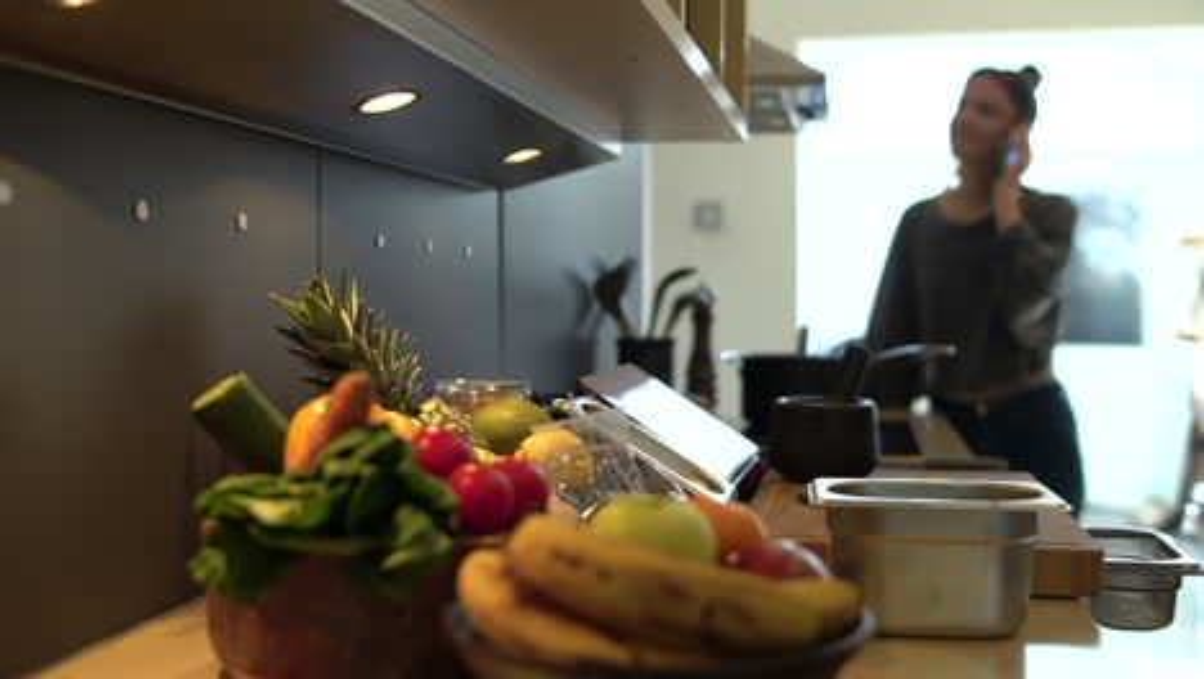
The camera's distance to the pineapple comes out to 1.598 m.
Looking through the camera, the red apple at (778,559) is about 1.135 m away.
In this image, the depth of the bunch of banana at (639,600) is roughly 0.998 m.
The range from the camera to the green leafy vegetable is 1.123 m.
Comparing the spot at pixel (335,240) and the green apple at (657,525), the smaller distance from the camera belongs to the green apple at (657,525).
